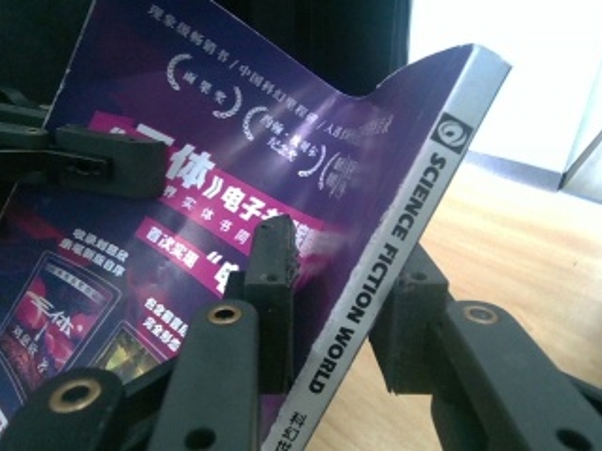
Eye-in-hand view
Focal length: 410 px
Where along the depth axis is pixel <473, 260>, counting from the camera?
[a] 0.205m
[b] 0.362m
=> b
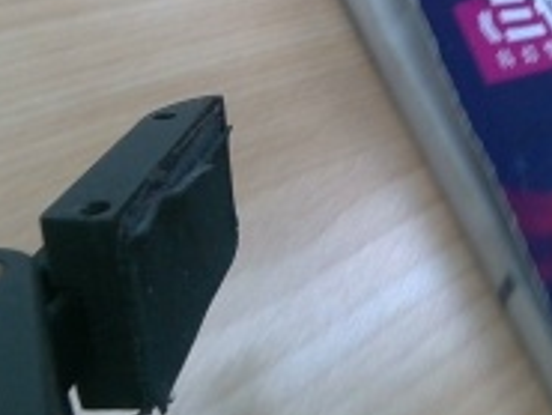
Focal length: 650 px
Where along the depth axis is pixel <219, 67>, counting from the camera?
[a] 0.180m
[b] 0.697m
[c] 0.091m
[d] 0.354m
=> a
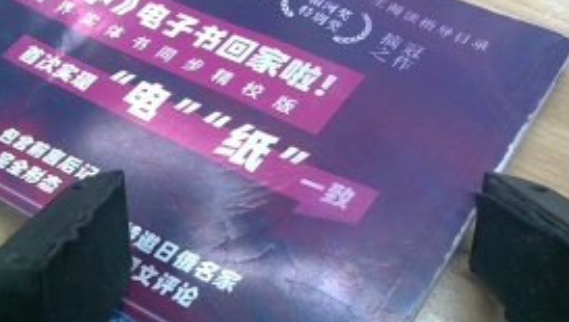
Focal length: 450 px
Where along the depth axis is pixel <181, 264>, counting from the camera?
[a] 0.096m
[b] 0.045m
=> a
